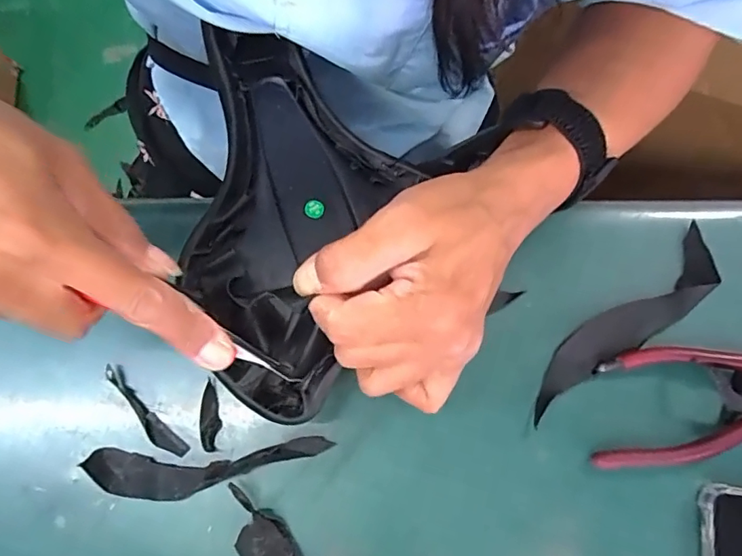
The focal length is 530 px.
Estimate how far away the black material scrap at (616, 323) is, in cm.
30.5
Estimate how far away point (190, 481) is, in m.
0.278
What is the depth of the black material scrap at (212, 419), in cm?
28.7
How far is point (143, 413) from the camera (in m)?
0.286
